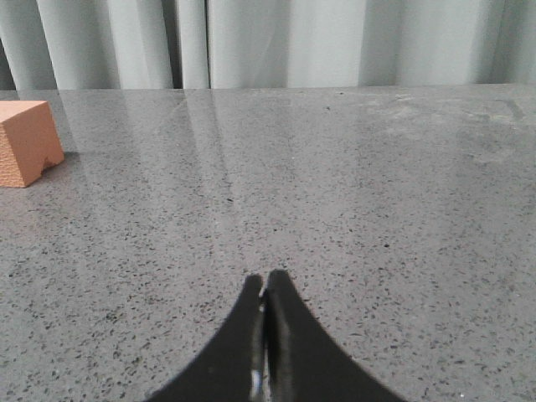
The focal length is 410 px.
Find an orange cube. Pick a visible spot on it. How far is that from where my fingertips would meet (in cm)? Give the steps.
Where the fingertips would meet: pixel (275, 304), depth ≈ 11.7 cm
Orange cube: pixel (27, 141), depth ≈ 36.0 cm
Forward = object depth − fingertip depth = 36.0 − 11.7 = 24.3 cm
Right of the fingertips ≈ -20.9 cm
Down from the fingertips ≈ -7.5 cm
Total distance = √(forward² + right² + down²) = √(24.3² + (-20.9)² + (-7.5)²) = 32.9 cm
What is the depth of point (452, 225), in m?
0.285
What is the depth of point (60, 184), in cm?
36.5
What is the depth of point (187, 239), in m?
0.282
